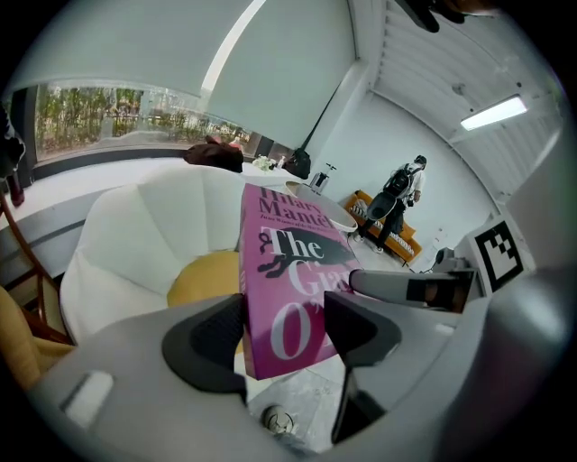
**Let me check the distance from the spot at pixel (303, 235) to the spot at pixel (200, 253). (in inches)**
approx. 19.1 inches

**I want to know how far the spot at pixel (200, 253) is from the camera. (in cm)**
approx. 47.0 centimeters

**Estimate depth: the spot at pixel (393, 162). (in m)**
approx. 2.176 meters

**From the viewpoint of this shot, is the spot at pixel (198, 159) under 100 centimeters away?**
yes

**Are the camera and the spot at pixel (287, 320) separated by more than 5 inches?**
no

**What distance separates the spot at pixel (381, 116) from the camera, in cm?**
approx. 194.2 centimeters

